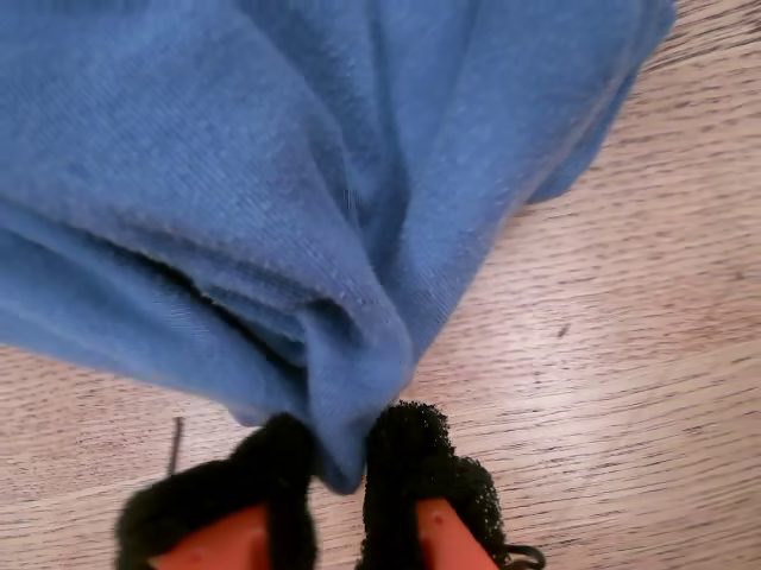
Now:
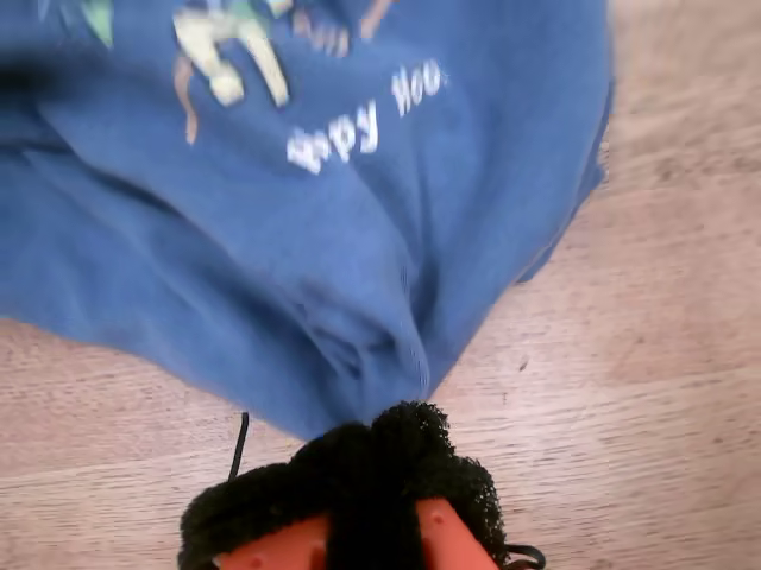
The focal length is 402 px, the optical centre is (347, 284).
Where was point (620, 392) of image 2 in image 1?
[711, 358]
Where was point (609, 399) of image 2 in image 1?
[696, 370]
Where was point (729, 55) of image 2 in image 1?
out of view
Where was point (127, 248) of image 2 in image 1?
out of view
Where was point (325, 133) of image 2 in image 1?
out of view
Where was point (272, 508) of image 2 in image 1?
on the gripper
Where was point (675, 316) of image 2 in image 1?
out of view
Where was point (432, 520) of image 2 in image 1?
on the gripper
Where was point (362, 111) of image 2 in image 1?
out of view
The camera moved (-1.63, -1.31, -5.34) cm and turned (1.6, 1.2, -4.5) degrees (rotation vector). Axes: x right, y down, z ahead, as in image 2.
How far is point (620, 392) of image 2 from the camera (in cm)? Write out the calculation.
In image 1: (711, 358)
Lens distortion: small
Without the rotation = (711, 358) rotated by (-1.6, -1.2, 4.5) degrees = (691, 396)
Shift in x = 691 - 620 = 71 px
Pixels from centre = 691 - 347 = 344 px
Depth = (focal length * move right - pixels from centre * move ahead) / shift = (402 * (-1.63) - 344 * (-5.34)) / 71 = (-655.26 - (-1836.96)) / 71 = 1181.7 / 71 = 16.6 cm
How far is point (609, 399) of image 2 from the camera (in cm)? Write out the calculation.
In image 1: (696, 370)
Lens distortion: small
Without the rotation = (696, 370) rotated by (-1.6, -1.2, 4.5) degrees = (676, 407)
Shift in x = 676 - 609 = 67 px
Pixels from centre = 676 - 347 = 329 px
Depth = (focal length * move right - pixels from centre * move ahead) / shift = (402 * (-1.63) - 329 * (-5.34)) / 67 = (-655.26 - (-1756.86)) / 67 = 1101.6 / 67 = 16.4 cm
